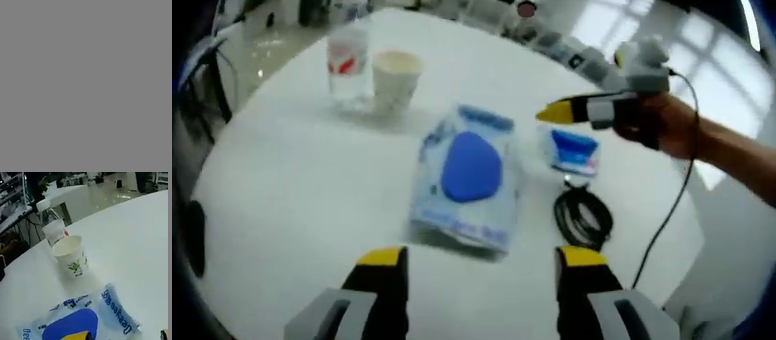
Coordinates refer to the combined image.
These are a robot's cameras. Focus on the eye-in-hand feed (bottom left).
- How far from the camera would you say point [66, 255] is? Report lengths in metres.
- Around 0.253 m
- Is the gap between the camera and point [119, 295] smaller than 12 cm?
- No
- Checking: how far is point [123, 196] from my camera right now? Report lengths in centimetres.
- Around 332.7 cm
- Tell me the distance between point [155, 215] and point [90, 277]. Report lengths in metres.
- Around 0.348 m
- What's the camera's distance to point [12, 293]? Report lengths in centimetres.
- Around 37.0 cm
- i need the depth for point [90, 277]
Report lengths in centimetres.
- Around 29.7 cm
